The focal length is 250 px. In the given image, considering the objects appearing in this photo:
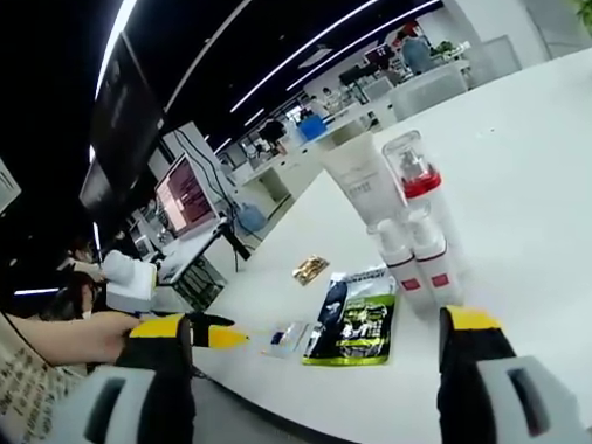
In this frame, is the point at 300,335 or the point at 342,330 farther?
the point at 300,335

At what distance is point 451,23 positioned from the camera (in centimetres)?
296.1

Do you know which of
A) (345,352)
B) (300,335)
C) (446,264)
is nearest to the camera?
(446,264)

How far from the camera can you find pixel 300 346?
0.302 m

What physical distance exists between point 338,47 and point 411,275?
223.94 inches

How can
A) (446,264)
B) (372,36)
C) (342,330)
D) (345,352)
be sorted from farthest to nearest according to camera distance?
(372,36), (342,330), (345,352), (446,264)

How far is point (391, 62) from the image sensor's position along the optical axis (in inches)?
138.61

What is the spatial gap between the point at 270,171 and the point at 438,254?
12.138ft

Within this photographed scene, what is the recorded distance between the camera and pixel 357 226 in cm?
48.5

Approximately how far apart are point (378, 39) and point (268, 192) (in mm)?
4086

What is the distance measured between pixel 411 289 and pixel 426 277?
0.024 m

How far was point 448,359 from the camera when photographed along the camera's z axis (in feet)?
0.219

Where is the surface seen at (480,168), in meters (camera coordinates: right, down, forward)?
(0.327, -0.091, 0.342)

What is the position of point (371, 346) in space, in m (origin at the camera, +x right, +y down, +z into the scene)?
(0.078, 0.135, 0.232)

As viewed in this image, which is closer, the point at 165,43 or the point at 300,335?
the point at 300,335

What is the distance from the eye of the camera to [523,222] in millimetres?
201

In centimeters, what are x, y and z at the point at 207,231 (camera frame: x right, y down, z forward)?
(-26.4, 3.2, 70.3)

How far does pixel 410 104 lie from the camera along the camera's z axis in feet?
3.446

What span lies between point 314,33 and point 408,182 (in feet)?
15.134

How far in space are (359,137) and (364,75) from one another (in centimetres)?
477.8

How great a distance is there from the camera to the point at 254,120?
5.010 metres

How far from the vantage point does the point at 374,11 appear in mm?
3327

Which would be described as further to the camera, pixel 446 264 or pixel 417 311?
pixel 417 311
